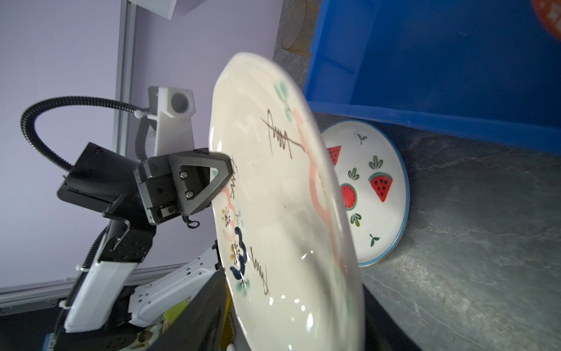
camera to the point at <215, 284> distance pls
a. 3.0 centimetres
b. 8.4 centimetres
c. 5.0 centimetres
b

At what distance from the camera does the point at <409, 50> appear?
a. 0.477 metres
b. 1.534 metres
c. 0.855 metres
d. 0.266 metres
d

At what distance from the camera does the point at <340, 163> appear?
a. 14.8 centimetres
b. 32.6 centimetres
b

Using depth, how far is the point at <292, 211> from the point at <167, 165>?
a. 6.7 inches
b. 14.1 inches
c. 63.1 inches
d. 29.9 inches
a

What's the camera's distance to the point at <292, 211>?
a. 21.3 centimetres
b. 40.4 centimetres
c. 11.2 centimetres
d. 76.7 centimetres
c

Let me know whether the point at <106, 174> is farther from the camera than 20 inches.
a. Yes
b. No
b

